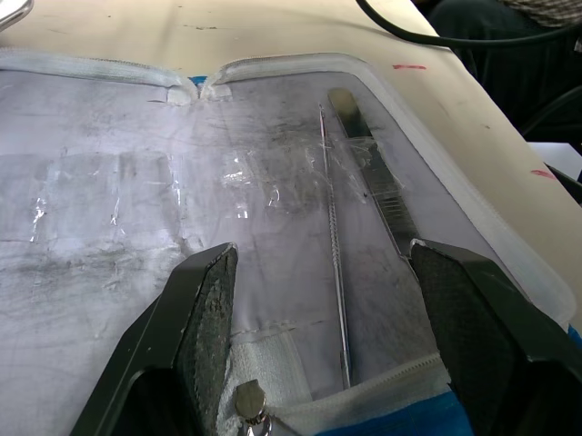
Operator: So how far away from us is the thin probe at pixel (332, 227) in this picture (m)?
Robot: 0.111
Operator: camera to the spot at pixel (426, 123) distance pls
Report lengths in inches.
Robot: 6.3
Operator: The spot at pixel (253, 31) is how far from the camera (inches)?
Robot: 8.8
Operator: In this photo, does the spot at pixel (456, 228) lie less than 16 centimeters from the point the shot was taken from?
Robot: Yes.
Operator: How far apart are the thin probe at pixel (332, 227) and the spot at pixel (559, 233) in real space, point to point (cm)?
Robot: 7.8
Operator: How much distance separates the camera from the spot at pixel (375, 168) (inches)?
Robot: 5.2
